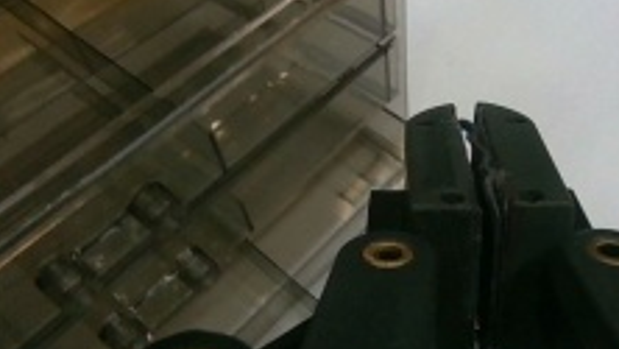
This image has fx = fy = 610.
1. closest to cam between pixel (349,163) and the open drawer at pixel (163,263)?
The open drawer at pixel (163,263).
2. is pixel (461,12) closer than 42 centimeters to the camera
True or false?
True.
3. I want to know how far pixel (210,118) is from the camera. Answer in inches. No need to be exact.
6 inches.
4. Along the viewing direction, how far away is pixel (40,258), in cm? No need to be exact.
15 centimeters.
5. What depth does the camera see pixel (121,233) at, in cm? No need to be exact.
16 centimeters.
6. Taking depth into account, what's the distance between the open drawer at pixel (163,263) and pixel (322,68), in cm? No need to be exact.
7 centimeters.
